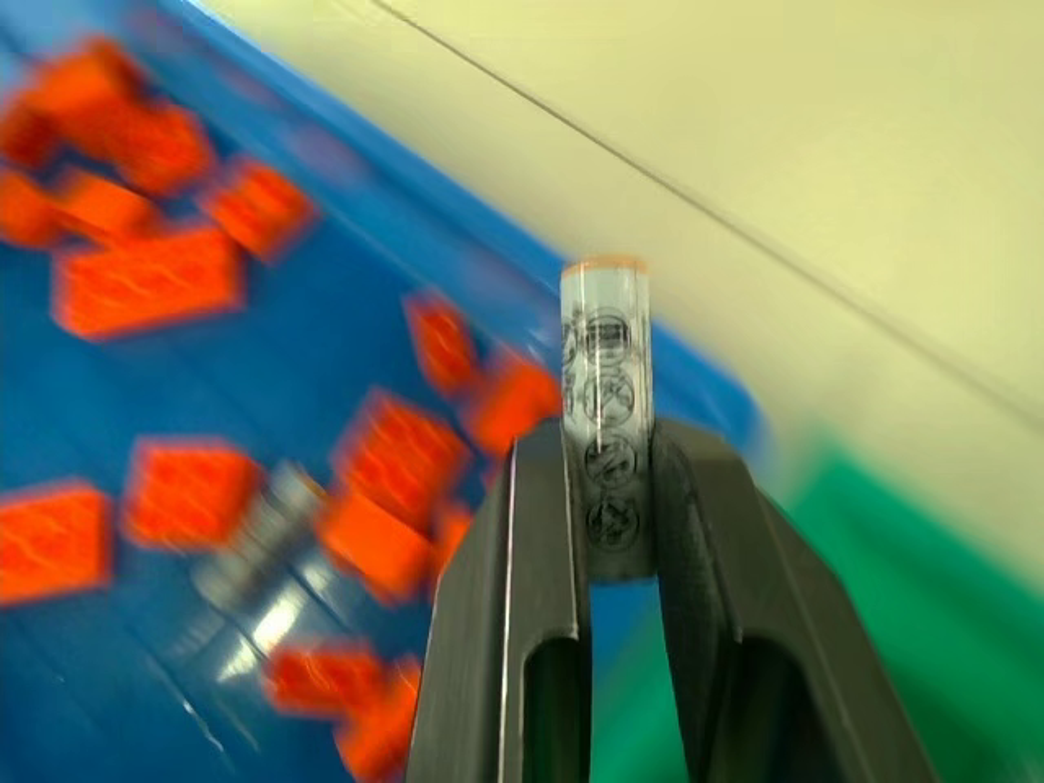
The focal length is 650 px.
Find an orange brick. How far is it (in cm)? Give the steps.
Location: (56, 539)
Edge pixels: (55, 483), (55, 594)
Size in the image = 594 - 483 = 111 px
True size ≈ 3.6 cm
Depth = focal length × true size / size in the image = 650 × 3.6 / 111 = 21.1 cm
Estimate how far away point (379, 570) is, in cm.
19.5
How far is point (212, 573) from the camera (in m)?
0.203
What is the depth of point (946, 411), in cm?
22.0
